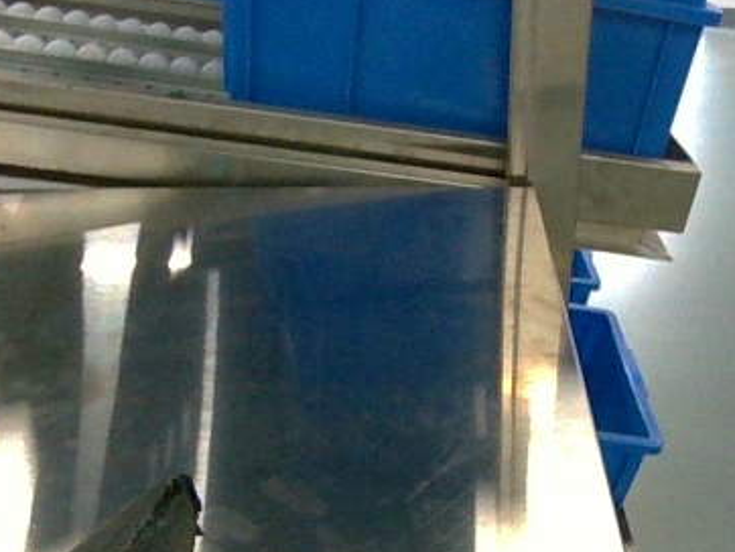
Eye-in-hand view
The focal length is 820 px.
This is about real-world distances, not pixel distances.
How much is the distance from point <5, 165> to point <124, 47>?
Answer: Roughly 31.4 cm.
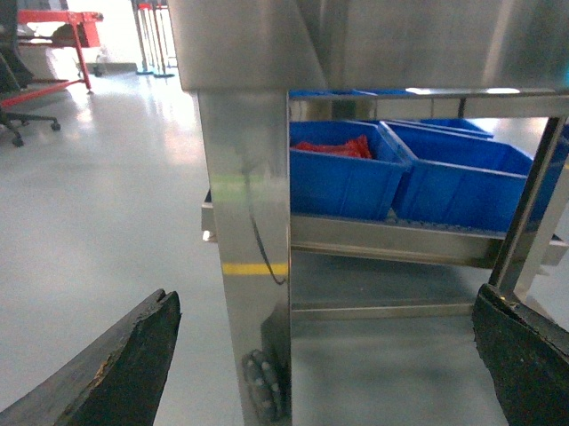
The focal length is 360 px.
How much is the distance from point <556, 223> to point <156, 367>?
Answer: Roughly 91.1 cm.
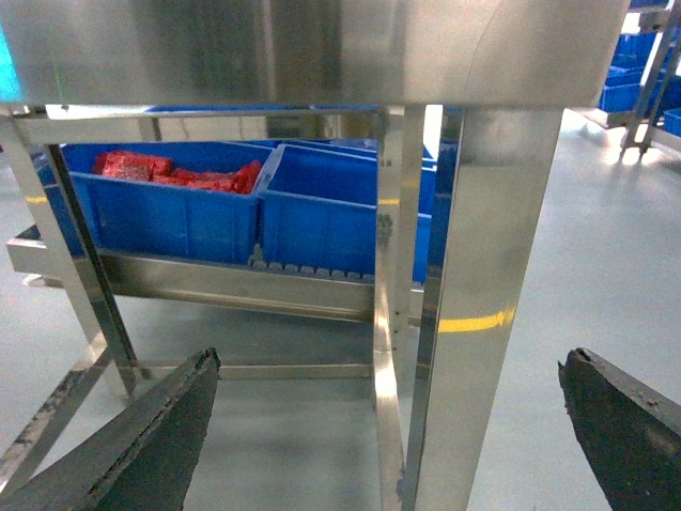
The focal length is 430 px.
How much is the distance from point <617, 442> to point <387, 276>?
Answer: Roughly 71.4 cm.
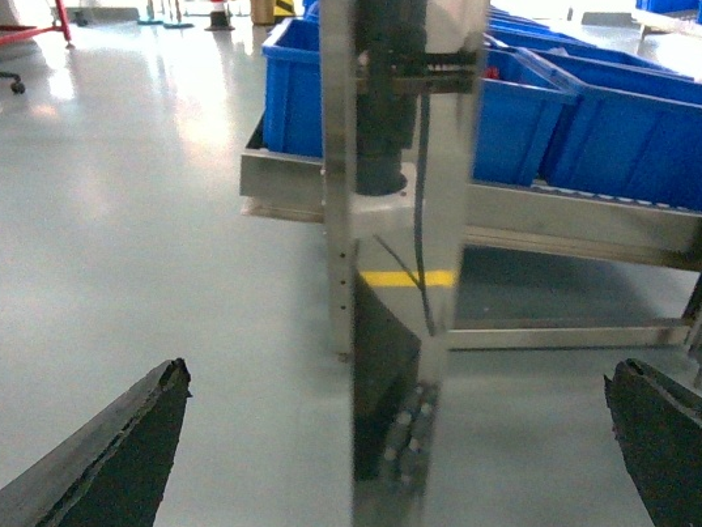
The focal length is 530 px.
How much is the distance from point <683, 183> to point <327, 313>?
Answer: Roughly 67.8 cm.
